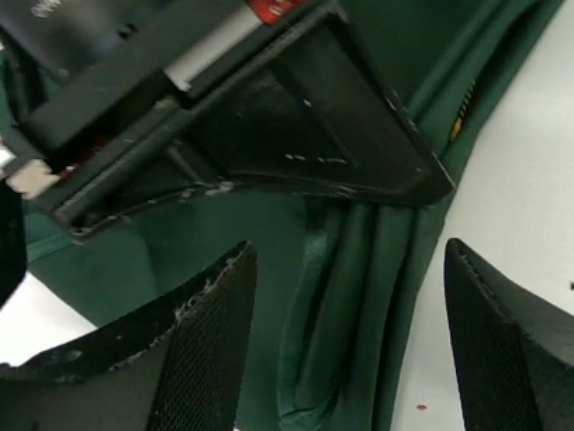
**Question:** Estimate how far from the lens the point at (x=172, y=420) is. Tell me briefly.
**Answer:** In camera coordinates, the point at (x=172, y=420) has a depth of 8.7 cm.

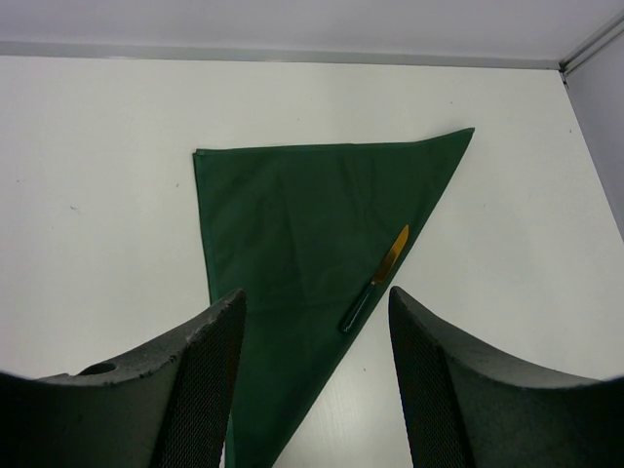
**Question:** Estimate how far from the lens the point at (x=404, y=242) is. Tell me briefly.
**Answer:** In camera coordinates, the point at (x=404, y=242) has a depth of 59.0 cm.

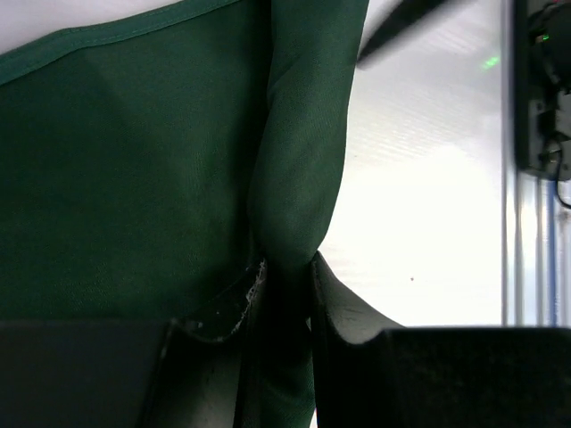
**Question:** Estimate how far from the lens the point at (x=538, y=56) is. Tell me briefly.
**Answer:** In camera coordinates, the point at (x=538, y=56) has a depth of 26.5 cm.

